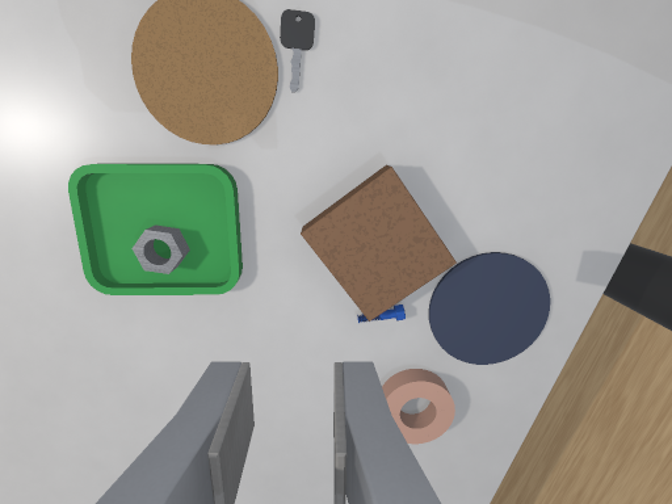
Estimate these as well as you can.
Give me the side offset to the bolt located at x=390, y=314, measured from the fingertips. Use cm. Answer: Maybe 5.9 centimeters right.
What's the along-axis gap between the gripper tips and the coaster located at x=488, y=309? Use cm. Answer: The coaster located at x=488, y=309: 19.8 centimeters.
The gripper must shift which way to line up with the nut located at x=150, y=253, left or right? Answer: Left.
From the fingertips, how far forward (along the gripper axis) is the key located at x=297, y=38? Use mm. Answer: Close to 205 millimeters.
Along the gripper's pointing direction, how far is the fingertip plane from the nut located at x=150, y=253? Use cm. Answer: Approx. 18.9 centimeters.
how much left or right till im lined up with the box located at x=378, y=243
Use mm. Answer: 45 millimeters right, more or less.
